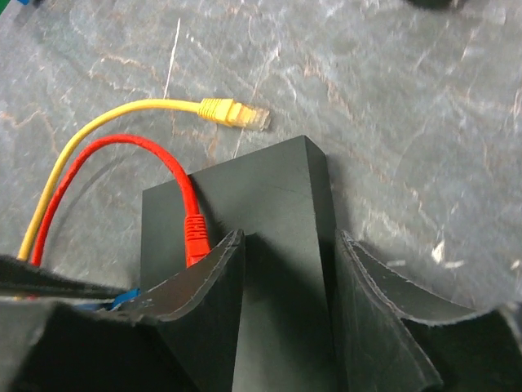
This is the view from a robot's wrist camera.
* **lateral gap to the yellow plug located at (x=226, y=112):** left: 3.6 centimetres
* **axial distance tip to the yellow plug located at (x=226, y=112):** 8.1 centimetres
